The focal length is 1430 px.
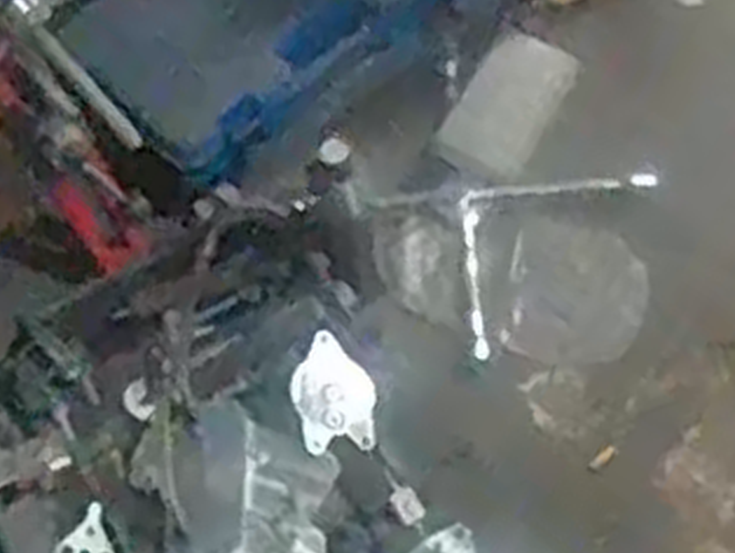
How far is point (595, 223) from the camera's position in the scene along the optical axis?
1643 mm

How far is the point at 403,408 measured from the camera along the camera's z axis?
1.493 metres

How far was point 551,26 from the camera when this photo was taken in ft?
5.791

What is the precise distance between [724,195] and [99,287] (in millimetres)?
720

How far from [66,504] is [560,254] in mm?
611

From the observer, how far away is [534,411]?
4.982ft

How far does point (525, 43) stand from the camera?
1.756 meters

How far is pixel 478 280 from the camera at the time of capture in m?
1.616

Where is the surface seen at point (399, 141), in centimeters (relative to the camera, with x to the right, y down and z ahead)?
(3.7, -15.8, 167.9)

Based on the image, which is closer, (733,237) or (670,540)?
(670,540)

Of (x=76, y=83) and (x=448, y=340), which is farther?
(x=448, y=340)

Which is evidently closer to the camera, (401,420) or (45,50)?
(45,50)

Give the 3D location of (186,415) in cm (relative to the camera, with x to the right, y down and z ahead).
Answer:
(-18.1, 13.9, 142.4)

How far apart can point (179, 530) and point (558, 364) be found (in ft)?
1.473

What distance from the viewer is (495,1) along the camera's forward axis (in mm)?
1753

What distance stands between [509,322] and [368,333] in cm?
16.1

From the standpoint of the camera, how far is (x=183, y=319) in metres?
1.573

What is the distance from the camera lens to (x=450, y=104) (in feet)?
5.632

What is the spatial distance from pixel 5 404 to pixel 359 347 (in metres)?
0.379

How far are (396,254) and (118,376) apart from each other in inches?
13.37

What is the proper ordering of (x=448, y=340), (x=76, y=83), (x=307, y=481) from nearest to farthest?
(x=76, y=83) < (x=307, y=481) < (x=448, y=340)

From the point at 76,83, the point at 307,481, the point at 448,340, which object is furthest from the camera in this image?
the point at 448,340

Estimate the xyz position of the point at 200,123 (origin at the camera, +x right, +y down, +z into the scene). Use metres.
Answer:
(-0.186, -0.171, 1.599)
